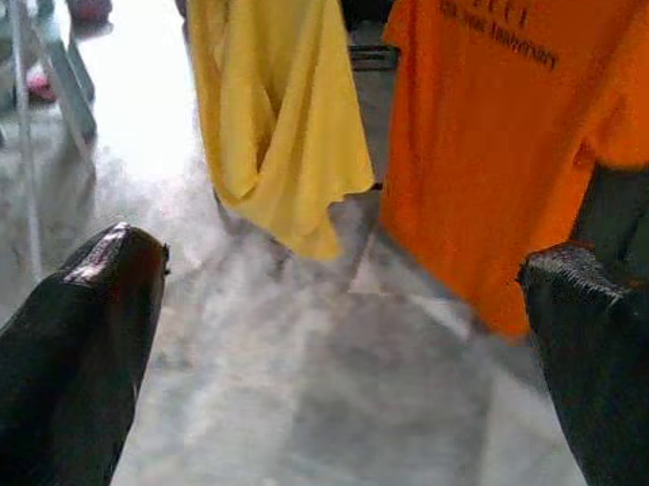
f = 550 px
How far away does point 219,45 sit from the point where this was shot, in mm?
Roughly 760 mm from the viewpoint.

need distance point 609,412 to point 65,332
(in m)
Best guess: 0.073 m.

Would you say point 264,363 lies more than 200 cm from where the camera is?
no

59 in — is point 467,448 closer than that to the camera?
yes

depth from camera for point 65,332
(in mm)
Roughly 64 mm.

